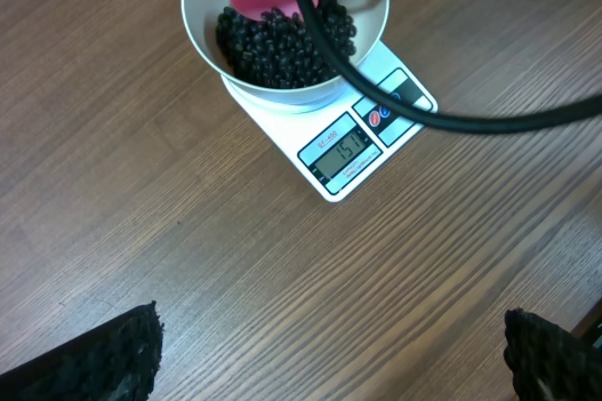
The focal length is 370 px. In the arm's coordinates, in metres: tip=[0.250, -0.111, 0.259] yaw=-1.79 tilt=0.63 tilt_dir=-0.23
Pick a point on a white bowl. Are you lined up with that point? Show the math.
White bowl: at (371, 19)
Where the gripper would land if lowered vertically: (338, 277)
Error right in the image ≈ 0.027 m
Error up in the image ≈ 0.227 m
Image right, in the arm's axes = (cos(yaw), sin(yaw)) = (cos(-1.79), sin(-1.79)) = (-0.217, -0.976)
Image up, in the arm's axes = (-sin(yaw), cos(yaw)) = (0.976, -0.217)
Move = error right × image right + error up × image up = 0.027 × (-0.217, -0.976) + 0.227 × (0.976, -0.217) = (0.216, -0.076) m
Target = tip + move = (0.250, -0.111) + (0.216, -0.076) = (0.466, -0.187) m
Length of the move = √(0.216² + (-0.076)²) = 0.229 m
Lined up (within 0.02 m)? 0.229 ≥ 0.02, so no
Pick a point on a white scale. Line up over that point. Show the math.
White scale: at (342, 138)
Where the gripper would land if lowered vertically: (338, 277)
Error right in the image ≈ 0.002 m
Error up in the image ≈ 0.134 m
Image right, in the arm's axes = (cos(yaw), sin(yaw)) = (cos(-1.79), sin(-1.79)) = (-0.217, -0.976)
Image up, in the arm's axes = (-sin(yaw), cos(yaw)) = (0.976, -0.217)
Move = error right × image right + error up × image up = 0.002 × (-0.217, -0.976) + 0.134 × (0.976, -0.217) = (0.130, -0.031) m
Target = tip + move = (0.250, -0.111) + (0.130, -0.031) = (0.380, -0.142) m
Length of the move = √(0.130² + (-0.031)²) = 0.134 m
Lined up before moving (within 0.02 m)? 0.134 ≥ 0.02, so no
